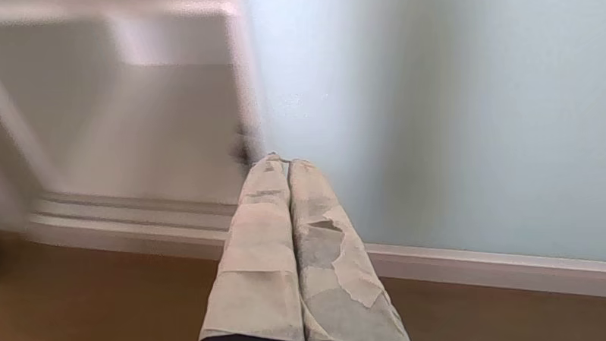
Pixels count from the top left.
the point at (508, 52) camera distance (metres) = 0.61
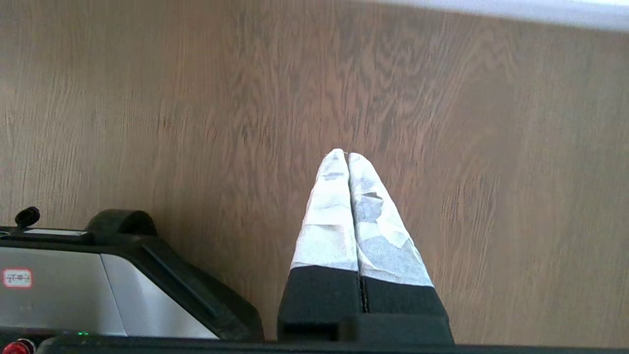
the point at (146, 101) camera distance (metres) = 0.58
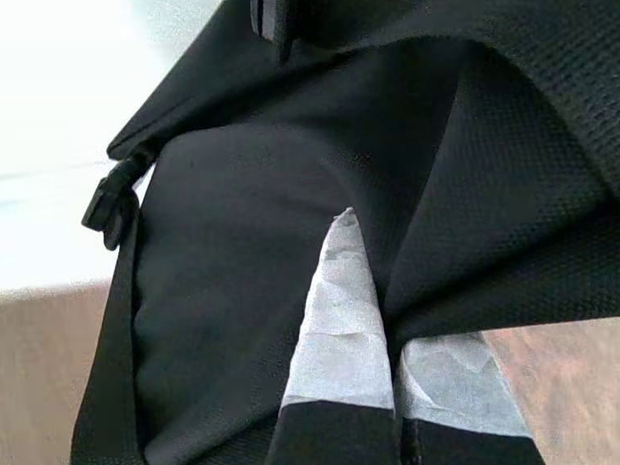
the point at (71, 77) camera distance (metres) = 0.45
